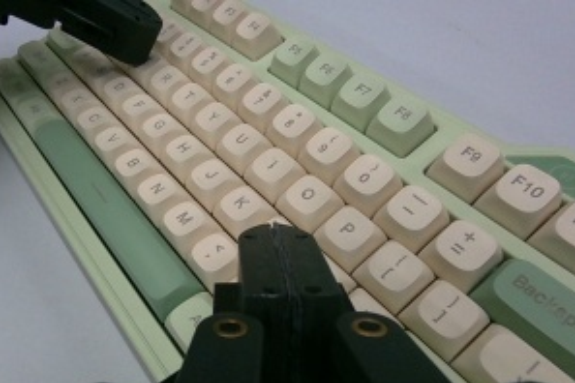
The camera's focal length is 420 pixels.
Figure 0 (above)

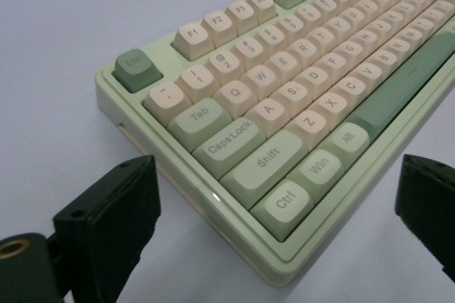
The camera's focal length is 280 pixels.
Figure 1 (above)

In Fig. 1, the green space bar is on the right.
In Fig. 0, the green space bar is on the left.
